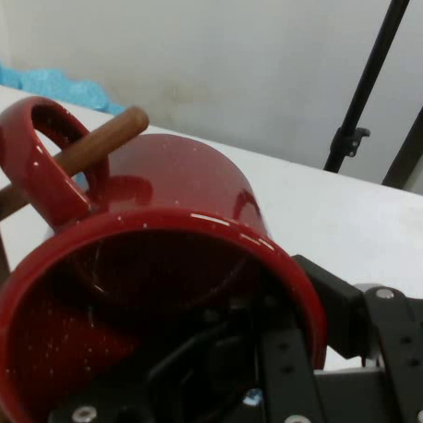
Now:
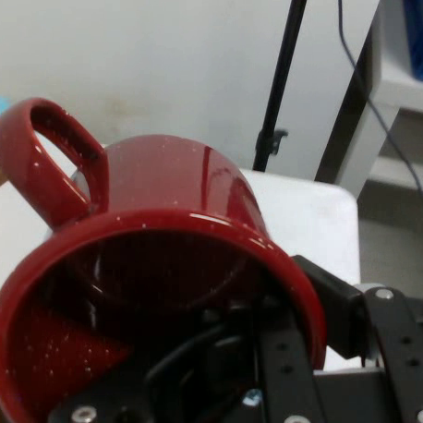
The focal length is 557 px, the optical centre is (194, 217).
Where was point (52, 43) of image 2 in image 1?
[114, 19]
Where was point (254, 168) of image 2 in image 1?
[325, 168]
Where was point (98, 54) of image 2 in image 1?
[161, 33]
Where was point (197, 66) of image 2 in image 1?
[266, 54]
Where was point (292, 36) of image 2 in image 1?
[394, 22]
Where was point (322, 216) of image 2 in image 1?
[416, 231]
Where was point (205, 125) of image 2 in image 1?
[267, 118]
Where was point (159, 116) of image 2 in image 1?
[218, 106]
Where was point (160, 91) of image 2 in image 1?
[223, 79]
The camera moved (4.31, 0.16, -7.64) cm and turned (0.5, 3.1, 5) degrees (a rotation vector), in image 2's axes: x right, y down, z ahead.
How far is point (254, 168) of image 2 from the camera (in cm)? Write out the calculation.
In image 1: (325, 168)
Lens distortion: small
Without the rotation = (325, 168) rotated by (-0.5, -3.1, -5) degrees = (289, 164)
Parallax in x = 289 - 254 = 35 px
Pixels from centre = 289 - 194 = 95 px
Depth = (focal length · move right - pixels from centre · move ahead) / parallax = (557 · 4.31 - 95 · (-7.64)) / 35 = (2400.67 - (-725.8)) / 35 = 3126.47 / 35 = 89.3 cm
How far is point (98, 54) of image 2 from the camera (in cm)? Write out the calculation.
In image 1: (161, 33)
Lens distortion: small
Without the rotation = (161, 33) rotated by (-0.5, -3.1, -5) degrees = (115, 42)
Parallax in x = 115 - 98 = 17 px
Pixels from centre = 115 - 194 = -79 px
Depth = (focal length · move right - pixels from centre · move ahead) / parallax = (557 · 4.31 - (-79) · (-7.64)) / 17 = (2400.67 - 603.56) / 17 = 1797.11 / 17 = 105.7 cm
